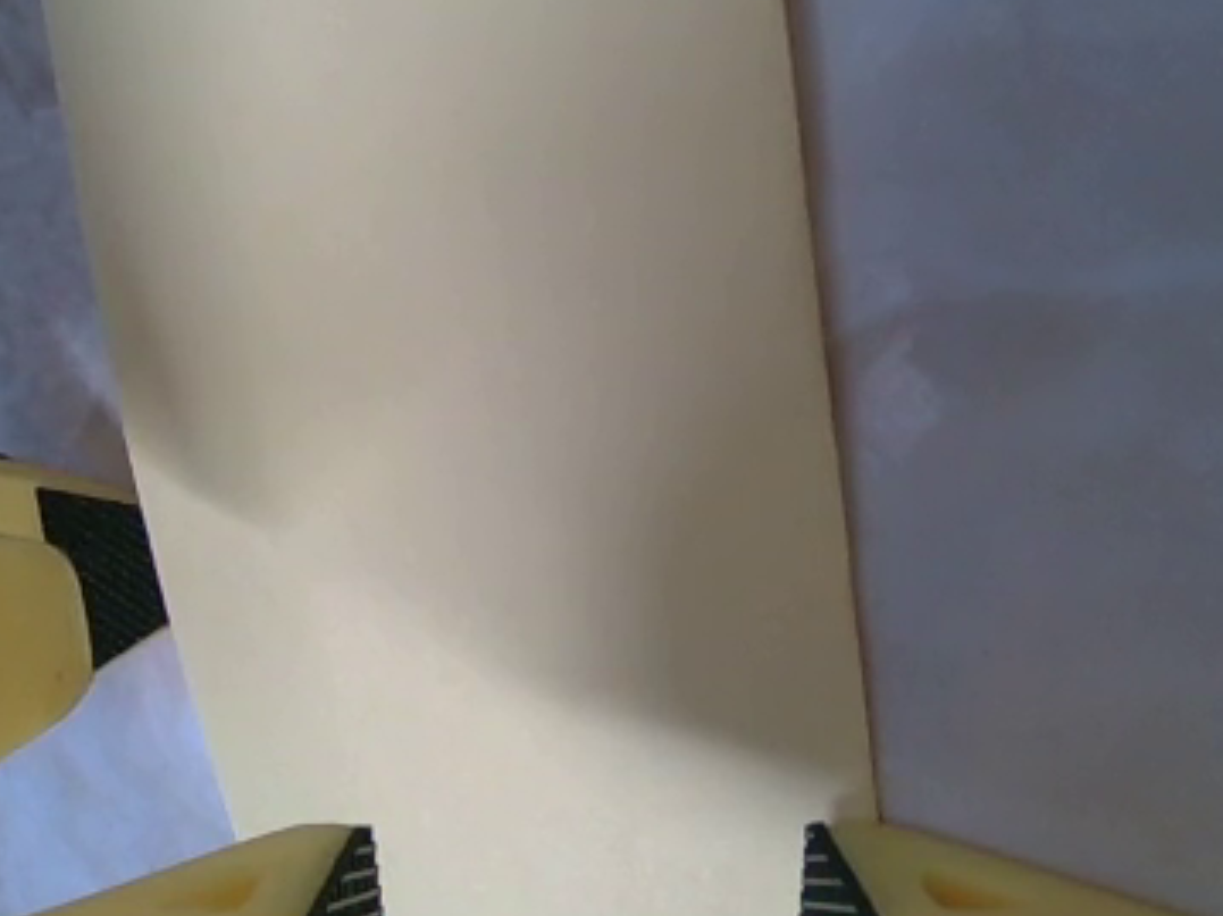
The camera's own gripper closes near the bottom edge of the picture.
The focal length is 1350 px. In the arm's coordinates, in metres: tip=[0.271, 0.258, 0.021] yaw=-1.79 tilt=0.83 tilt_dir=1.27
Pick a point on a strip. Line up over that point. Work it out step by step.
Strip: at (451, 233)
Spot straight below the gripper: (715, 806)
Error right in the image ≈ -0.028 m
Error up in the image ≈ 0.039 m
Image right, in the arm's axes = (cos(yaw), sin(yaw)) = (cos(-1.79), sin(-1.79)) = (-0.217, -0.976)
Image up, in the arm's axes = (-sin(yaw), cos(yaw)) = (0.976, -0.217)
Move = error right × image right + error up × image up = -0.028 × (-0.217, -0.976) + 0.039 × (0.976, -0.217) = (0.044, 0.019) m
Target = tip + move = (0.271, 0.258) + (0.044, 0.019) = (0.315, 0.277) m
Length of the move = √(0.044² + 0.019²) = 0.048 m
Lined up to begin with (within 0.02 m)? 0.048 ≥ 0.02, so no
